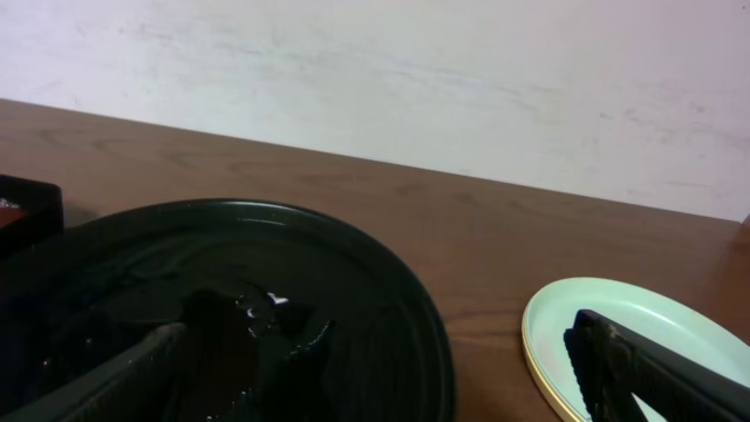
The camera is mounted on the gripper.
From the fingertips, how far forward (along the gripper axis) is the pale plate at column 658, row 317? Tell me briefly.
Around 0.206 meters to go.
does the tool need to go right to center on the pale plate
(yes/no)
Yes.
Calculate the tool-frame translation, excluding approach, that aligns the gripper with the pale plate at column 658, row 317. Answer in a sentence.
The gripper should go 0.264 meters right and 0.164 meters down.
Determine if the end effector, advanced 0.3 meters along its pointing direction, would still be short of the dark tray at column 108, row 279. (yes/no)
No.
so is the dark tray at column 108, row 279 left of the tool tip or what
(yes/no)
Yes.
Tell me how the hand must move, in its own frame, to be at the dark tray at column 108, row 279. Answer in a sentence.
The TCP reaches the dark tray at column 108, row 279 after a tool-frame translation of 0.224 meters left, 0.115 meters down and 0.191 meters forward.
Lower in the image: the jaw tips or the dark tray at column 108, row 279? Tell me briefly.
In the image, the jaw tips appear lower than the dark tray at column 108, row 279.
